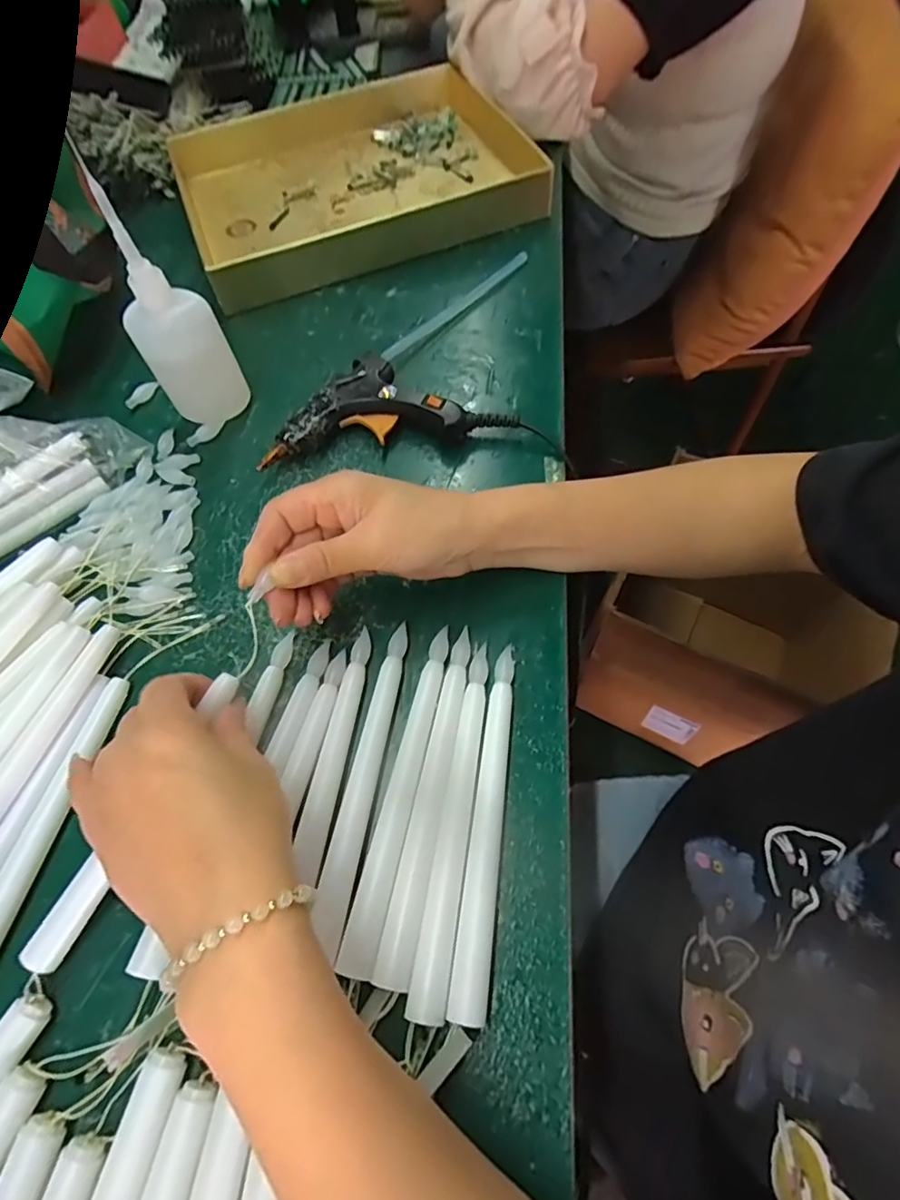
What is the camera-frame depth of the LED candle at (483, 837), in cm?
27.4
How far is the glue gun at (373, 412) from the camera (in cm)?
40.7
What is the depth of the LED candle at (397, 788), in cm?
28.4
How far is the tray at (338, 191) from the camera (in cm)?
54.3
